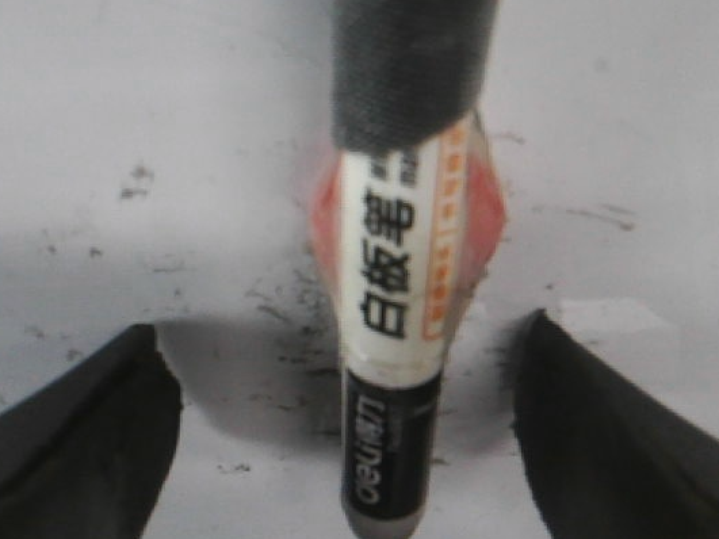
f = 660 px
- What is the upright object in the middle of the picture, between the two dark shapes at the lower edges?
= A whiteboard marker
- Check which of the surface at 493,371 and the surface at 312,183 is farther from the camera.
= surface at 493,371
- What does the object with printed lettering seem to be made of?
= Probably plastic
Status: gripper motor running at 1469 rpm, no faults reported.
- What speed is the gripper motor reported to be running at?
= The gripper motor is running at 1469 rpm.
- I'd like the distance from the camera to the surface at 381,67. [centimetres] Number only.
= 6.6
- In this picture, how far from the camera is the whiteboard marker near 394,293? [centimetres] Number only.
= 8.7
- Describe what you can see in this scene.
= A whiteboard marker with a white label and a black end runs down the middle of the picture, with something red showing behind it. The pale surface around it has scattered dark marks. Two blurry dark gripper fingers come in at the lower left and lower right.
